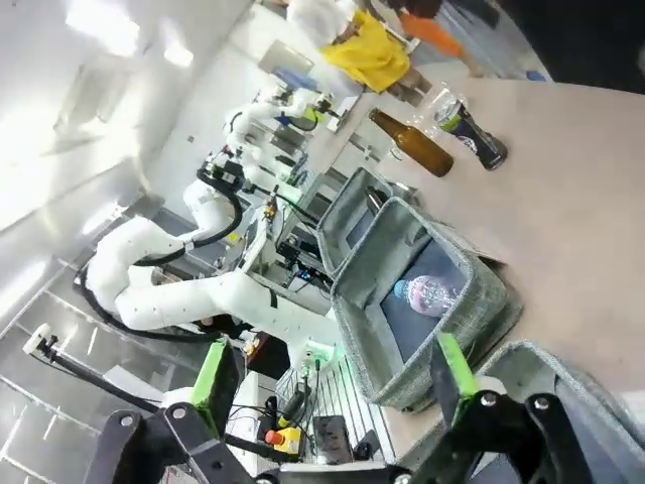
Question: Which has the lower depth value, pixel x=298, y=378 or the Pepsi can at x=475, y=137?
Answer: Pepsi can at x=475, y=137

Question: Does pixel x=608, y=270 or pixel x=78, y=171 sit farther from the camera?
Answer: pixel x=78, y=171

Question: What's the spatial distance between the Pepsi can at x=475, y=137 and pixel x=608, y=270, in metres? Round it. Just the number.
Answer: 0.3

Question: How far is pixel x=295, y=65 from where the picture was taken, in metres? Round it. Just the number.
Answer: 5.6

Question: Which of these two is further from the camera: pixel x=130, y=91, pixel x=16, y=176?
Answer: pixel x=130, y=91

